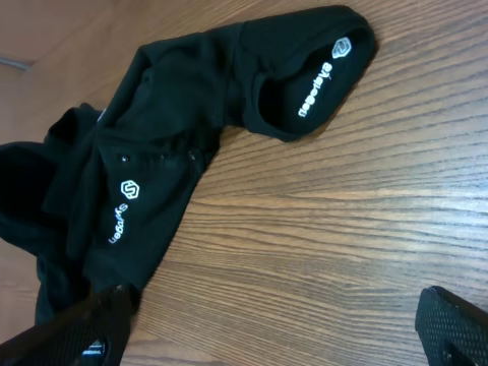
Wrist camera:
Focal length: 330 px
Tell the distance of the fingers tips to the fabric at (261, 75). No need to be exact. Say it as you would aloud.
Twenty-four centimetres
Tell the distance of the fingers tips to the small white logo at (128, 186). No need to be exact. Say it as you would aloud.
Thirty-four centimetres
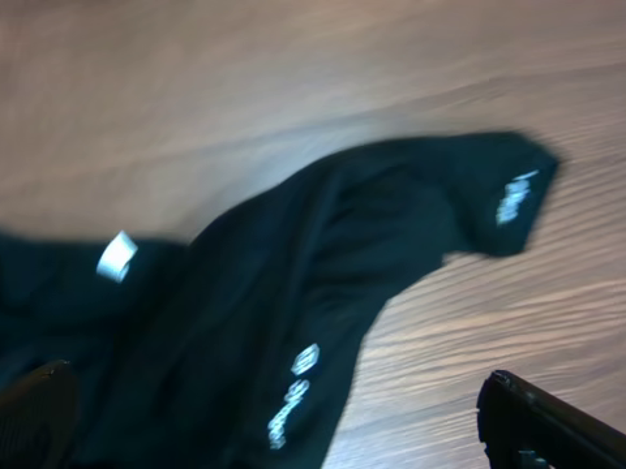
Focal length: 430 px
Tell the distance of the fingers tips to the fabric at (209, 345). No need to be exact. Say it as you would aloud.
Twenty-eight centimetres
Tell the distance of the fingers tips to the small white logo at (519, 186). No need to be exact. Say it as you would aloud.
Thirty-nine centimetres
